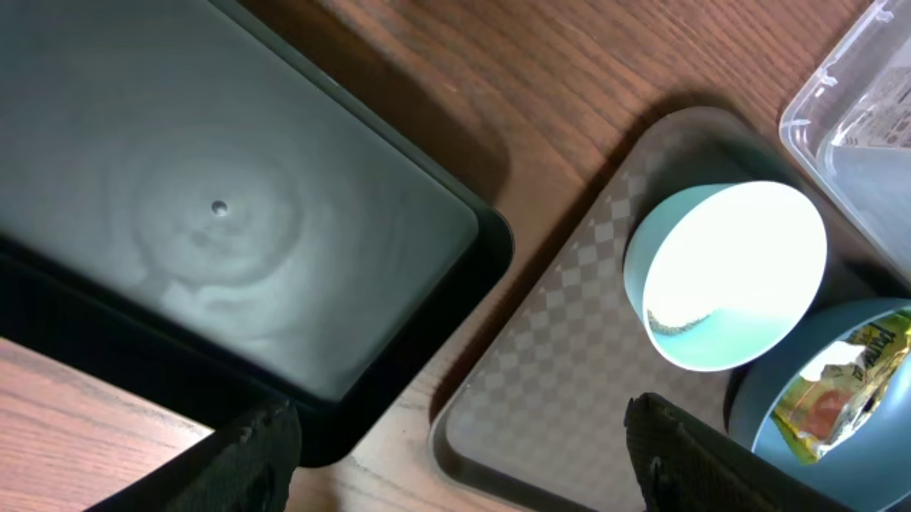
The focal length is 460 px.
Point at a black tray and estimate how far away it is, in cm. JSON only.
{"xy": [144, 94], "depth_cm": 22.3}
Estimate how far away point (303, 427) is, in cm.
28.8
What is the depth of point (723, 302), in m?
0.319
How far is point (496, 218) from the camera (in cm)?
24.6
